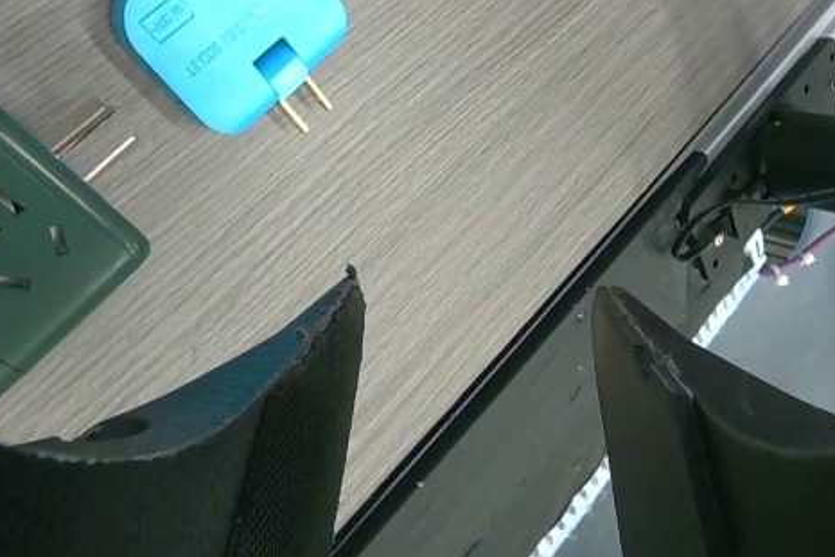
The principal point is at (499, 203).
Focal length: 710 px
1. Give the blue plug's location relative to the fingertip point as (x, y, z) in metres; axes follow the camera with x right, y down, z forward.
(-0.087, -0.081, 0.071)
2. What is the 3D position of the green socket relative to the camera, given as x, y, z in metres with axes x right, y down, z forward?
(-0.114, 0.010, 0.163)
